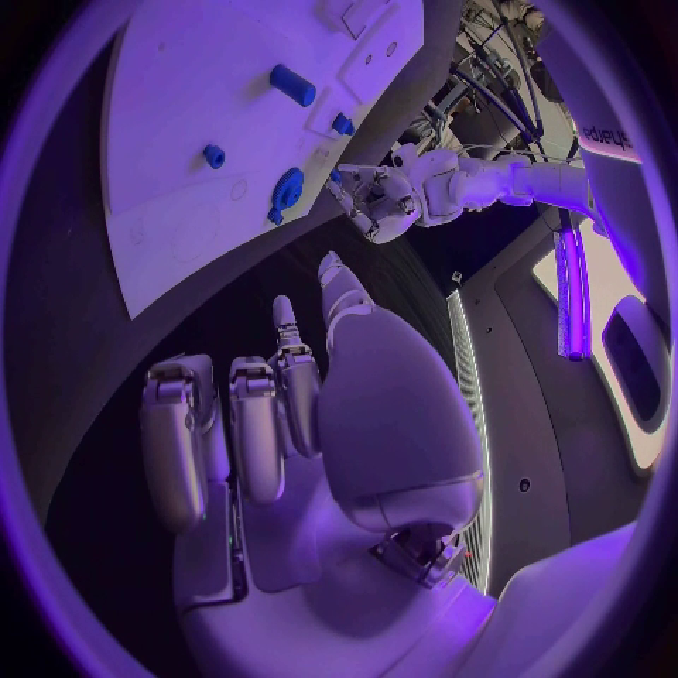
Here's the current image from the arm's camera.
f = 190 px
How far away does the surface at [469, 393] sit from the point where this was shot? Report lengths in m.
1.799 metres

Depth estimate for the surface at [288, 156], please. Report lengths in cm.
20.8 centimetres

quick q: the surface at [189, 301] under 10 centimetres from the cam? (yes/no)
no

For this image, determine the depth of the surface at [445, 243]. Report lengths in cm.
240.9 centimetres

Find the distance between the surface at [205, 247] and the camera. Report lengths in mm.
198 millimetres

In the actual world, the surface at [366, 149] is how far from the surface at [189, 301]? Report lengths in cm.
50.6 centimetres

